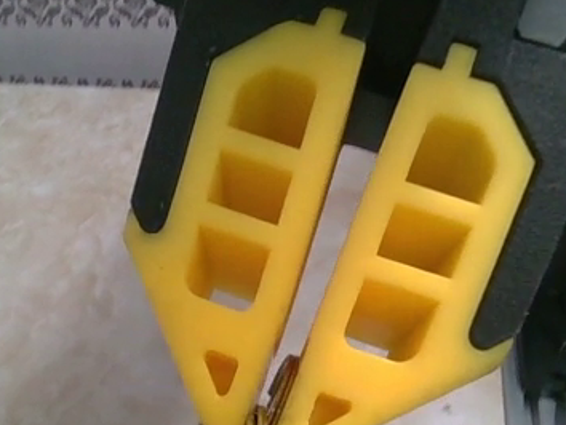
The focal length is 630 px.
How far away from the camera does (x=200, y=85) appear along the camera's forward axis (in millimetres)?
91

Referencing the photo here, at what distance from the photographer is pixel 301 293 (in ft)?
1.436

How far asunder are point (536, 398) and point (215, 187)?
0.335 meters

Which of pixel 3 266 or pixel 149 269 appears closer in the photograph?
pixel 149 269

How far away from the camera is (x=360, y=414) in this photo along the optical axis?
0.086 meters

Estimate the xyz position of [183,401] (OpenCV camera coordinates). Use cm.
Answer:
(-6.0, 11.5, 36.9)

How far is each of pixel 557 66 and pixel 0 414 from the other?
37.5 centimetres

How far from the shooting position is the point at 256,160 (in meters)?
0.090

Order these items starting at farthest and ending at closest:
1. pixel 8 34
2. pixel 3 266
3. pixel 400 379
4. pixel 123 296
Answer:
pixel 8 34, pixel 3 266, pixel 123 296, pixel 400 379

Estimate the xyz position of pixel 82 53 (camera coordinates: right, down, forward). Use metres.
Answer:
(-0.239, -0.188, 0.757)

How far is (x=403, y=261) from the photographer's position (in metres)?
0.098

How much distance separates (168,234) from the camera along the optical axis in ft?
0.295

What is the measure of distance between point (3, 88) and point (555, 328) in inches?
24.13

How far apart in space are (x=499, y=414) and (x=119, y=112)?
468mm

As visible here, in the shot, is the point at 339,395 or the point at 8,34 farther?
the point at 8,34

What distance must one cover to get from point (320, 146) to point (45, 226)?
46.4 cm

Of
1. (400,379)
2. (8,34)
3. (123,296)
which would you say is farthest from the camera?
(8,34)

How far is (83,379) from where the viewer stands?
0.384 m

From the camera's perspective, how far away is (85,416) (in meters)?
0.362

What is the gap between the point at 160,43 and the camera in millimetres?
734

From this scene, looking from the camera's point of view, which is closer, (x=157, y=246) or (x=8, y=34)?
(x=157, y=246)

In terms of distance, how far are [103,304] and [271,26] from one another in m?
0.378

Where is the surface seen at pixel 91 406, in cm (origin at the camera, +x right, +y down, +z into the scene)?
(-11.7, 11.8, 36.8)
